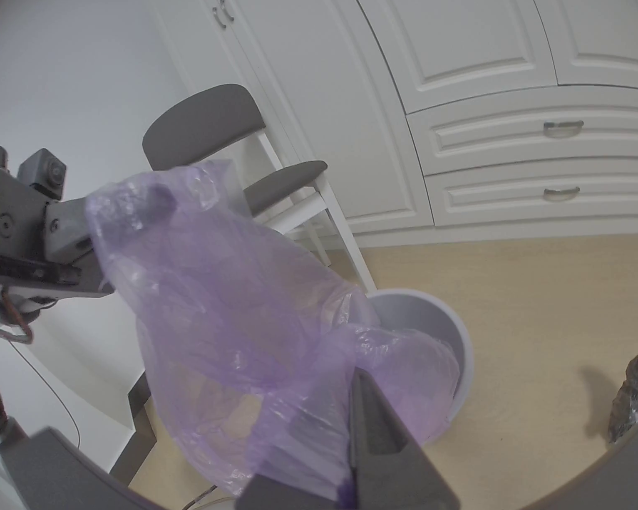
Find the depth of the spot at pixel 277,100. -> 0.629 m
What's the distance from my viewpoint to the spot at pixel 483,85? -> 0.334 m
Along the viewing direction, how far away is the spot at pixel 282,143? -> 0.737 m
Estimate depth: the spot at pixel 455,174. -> 0.514 m
